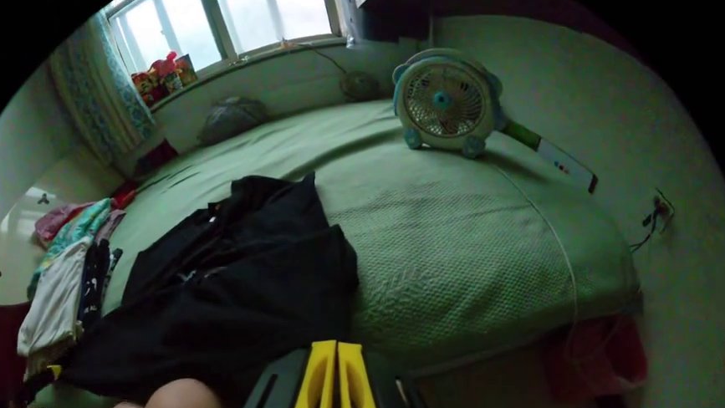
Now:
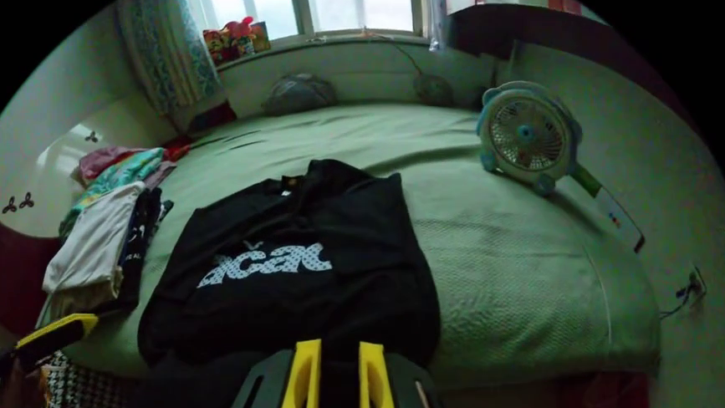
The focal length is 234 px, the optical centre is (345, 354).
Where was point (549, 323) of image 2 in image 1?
[495, 282]
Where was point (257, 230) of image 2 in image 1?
[188, 261]
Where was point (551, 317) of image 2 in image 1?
[496, 275]
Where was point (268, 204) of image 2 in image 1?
[196, 234]
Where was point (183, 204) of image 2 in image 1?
[131, 249]
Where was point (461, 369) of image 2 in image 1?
[401, 353]
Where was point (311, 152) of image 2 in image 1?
[239, 173]
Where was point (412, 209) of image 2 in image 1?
[328, 203]
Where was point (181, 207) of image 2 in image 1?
[129, 253]
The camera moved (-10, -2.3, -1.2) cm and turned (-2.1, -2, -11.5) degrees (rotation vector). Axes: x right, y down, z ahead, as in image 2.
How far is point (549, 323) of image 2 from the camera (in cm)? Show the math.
In image 1: (495, 282)
Lens distortion: too large to triangulate
Depth ≈ 35.0 cm
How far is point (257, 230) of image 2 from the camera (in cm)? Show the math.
In image 1: (188, 261)
Lens distortion: too large to triangulate
Depth ≈ 48.1 cm
